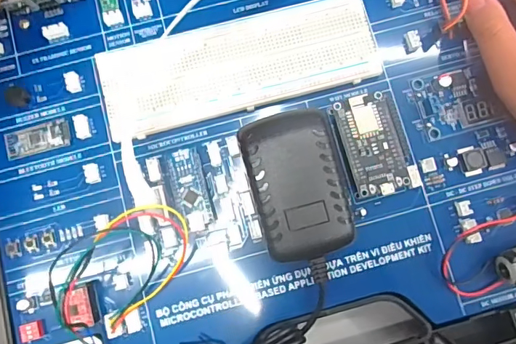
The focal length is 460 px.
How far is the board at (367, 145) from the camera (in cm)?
26.8
